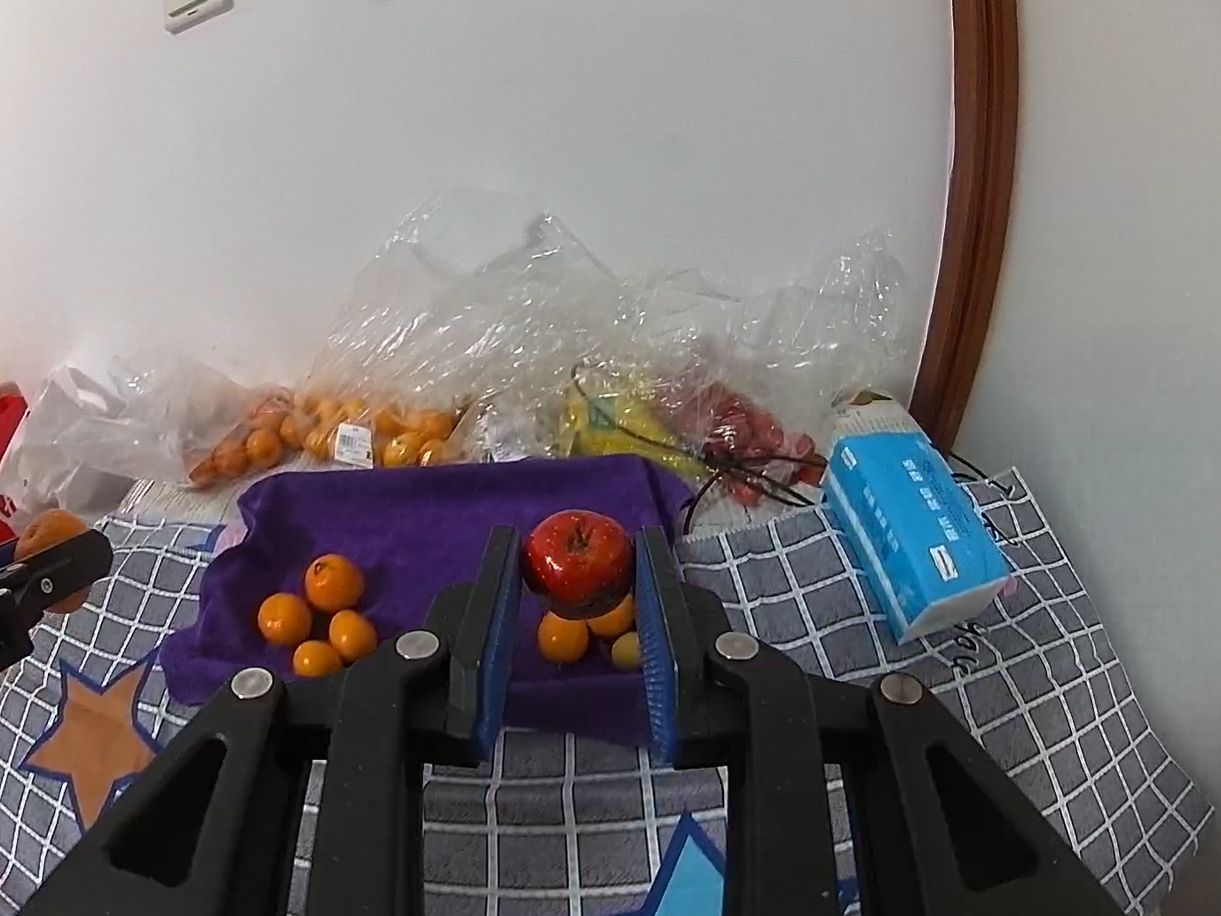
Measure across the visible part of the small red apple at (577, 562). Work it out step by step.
Physical span ≈ 2.4 cm
Endpoints: (577, 509), (577, 619)
Span in pixels = 619 - 509 = 110 px
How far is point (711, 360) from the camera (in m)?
0.472
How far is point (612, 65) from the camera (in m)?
0.418
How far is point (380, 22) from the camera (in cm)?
38.2
